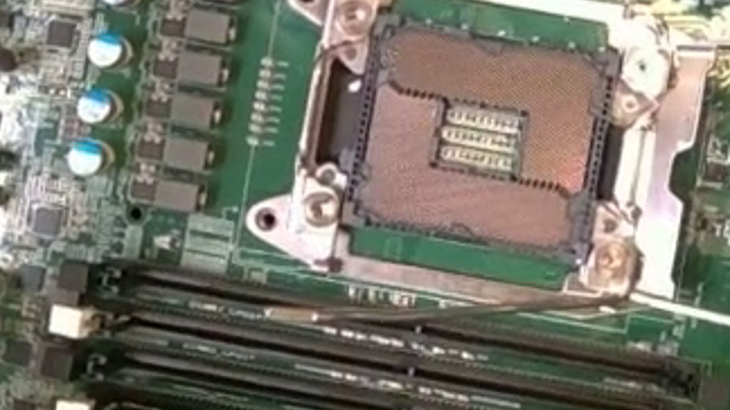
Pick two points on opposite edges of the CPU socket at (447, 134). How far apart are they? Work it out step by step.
True size ≈ 8.5 cm
Edge pixels: (306, 111), (668, 170)
Size in pixels = √((668 - 306)² + (170 - 111)²) = 367 px
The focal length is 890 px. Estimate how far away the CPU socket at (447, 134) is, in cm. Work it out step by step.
Depth = focal length × true size / size in pixels = 890 × 8.5 / 367 = 20.6 cm
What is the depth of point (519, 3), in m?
0.216
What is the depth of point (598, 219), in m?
0.213
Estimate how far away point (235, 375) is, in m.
0.213
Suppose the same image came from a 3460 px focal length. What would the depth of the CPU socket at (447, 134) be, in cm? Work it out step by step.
Depth = focal length × true size / size in pixels = 3460 × 8.5 / 367 = 80.1 cm
